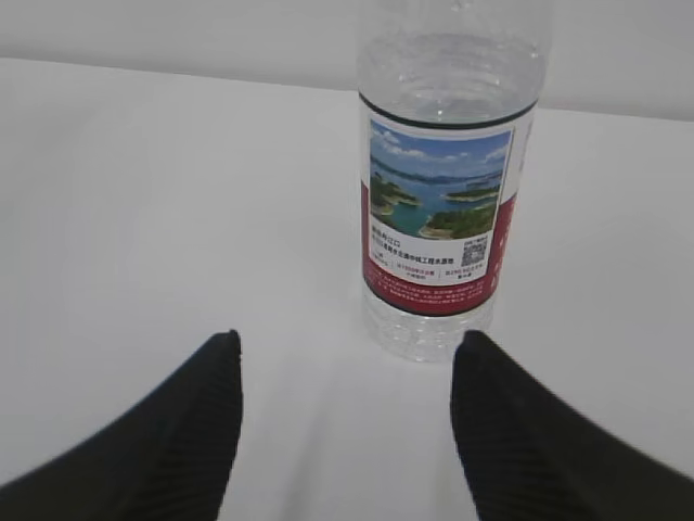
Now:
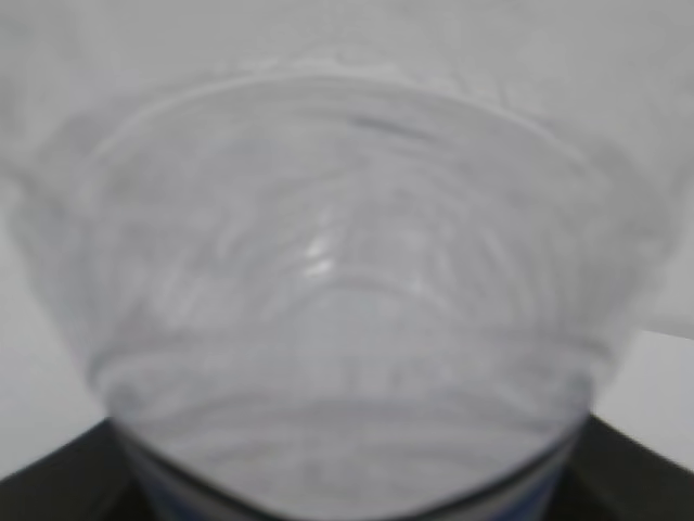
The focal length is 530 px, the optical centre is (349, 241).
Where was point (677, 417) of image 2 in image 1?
[638, 163]
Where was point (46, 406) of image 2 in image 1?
[157, 177]
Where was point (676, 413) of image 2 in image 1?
[637, 160]
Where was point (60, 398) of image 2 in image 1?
[166, 173]
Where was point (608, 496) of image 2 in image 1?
on the gripper
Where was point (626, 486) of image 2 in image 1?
on the gripper
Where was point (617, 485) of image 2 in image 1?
on the gripper
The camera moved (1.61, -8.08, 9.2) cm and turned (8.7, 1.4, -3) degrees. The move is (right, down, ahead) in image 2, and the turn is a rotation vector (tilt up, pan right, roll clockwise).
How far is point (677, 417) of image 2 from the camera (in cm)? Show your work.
In image 1: (638, 163)
Lens distortion: small
Without the rotation = (638, 163) rotated by (-8.7, -1.4, 3) degrees = (621, 259)
Parallax in y = 259 - 417 = -158 px
Pixels from centre = 259 - 241 = 18 px
Depth = (focal length * move down - pixels from centre * move ahead) / parallax = (530 * (-8.08) - 18 * 9.2) / (-158) = (-4282.4 - 165.6) / (-158) = -4448 / (-158) = 28.2 cm
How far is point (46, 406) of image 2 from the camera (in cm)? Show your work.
In image 1: (157, 177)
Lens distortion: small
Without the rotation = (157, 177) rotated by (-8.7, -1.4, 3) degrees = (145, 247)
Parallax in y = 247 - 406 = -159 px
Pixels from centre = 247 - 241 = 6 px
Depth = (focal length * move down - pixels from centre * move ahead) / parallax = (530 * (-8.08) - 6 * 9.2) / (-159) = (-4282.4 - 55.2) / (-159) = -4337.6 / (-159) = 27.3 cm
